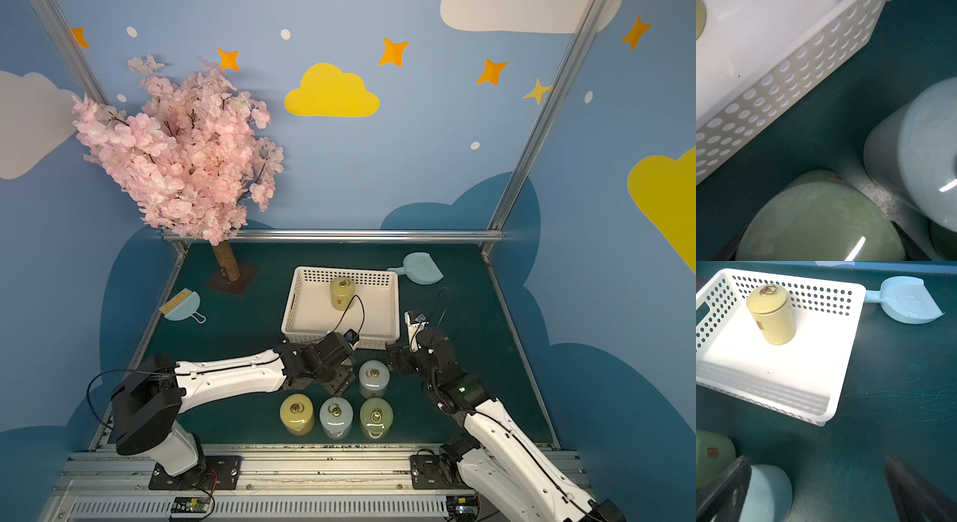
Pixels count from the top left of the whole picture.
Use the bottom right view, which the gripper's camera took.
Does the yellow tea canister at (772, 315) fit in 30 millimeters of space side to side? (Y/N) N
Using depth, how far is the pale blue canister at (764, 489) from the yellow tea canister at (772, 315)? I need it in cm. About 25.3 centimeters, straight-line.
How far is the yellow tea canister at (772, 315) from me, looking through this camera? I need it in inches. Close to 10.7 inches.
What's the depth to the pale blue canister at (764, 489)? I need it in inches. Roughly 5.9 inches.
